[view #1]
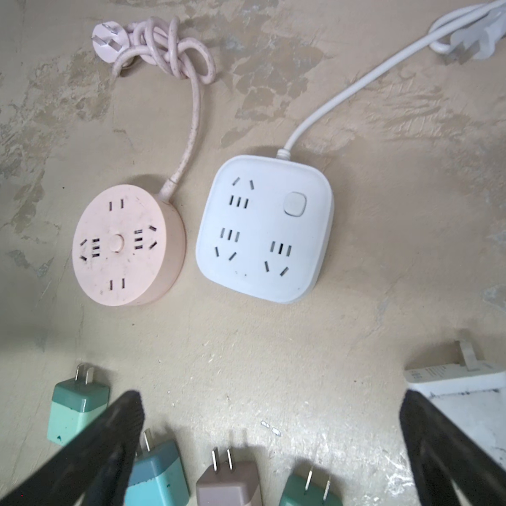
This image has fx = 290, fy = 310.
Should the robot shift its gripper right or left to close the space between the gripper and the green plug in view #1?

Left

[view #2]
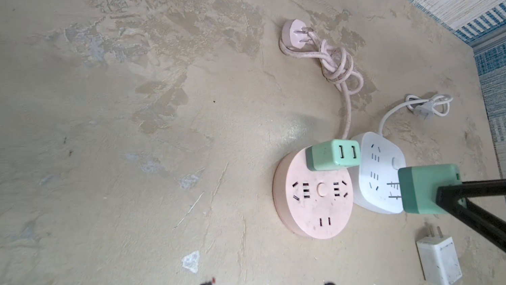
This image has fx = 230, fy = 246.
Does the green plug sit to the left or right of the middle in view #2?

Right

